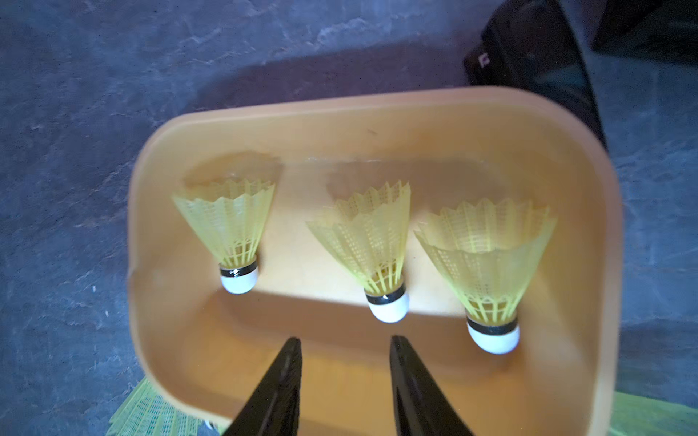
From the fingertips, the distance to the box seen at 340,113 comes to 9.9 cm.
